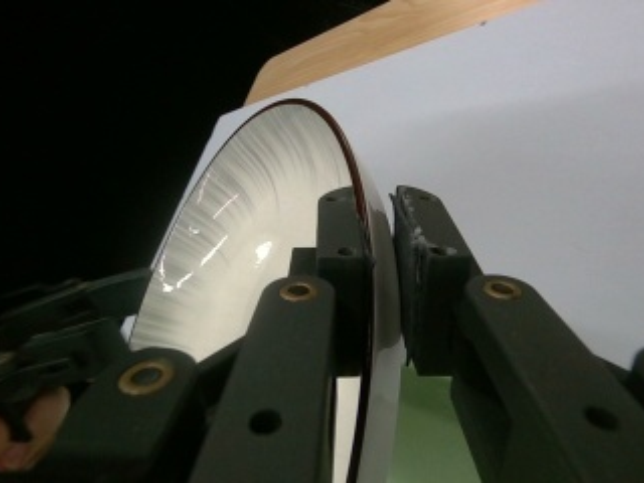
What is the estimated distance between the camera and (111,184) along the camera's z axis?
81.4cm

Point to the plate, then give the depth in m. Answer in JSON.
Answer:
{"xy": [248, 232], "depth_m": 0.196}

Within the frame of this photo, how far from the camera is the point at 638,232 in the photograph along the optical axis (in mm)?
160

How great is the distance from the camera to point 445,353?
82 millimetres

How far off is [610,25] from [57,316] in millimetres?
327

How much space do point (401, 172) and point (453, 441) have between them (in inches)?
6.46

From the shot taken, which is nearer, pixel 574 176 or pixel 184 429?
pixel 184 429

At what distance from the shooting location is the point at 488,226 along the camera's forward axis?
0.214m

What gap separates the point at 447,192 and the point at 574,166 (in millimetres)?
68

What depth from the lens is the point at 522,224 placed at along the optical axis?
0.200 metres

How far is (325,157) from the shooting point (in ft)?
0.527

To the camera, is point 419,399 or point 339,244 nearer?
point 339,244

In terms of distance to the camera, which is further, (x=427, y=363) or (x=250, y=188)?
(x=250, y=188)

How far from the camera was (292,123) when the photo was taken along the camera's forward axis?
170 millimetres

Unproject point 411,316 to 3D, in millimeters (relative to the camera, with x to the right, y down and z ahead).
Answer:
(18, 15, 85)

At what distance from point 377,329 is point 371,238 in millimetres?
19

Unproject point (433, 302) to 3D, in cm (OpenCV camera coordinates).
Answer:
(2.1, 1.1, 8.0)

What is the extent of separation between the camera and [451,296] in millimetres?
79
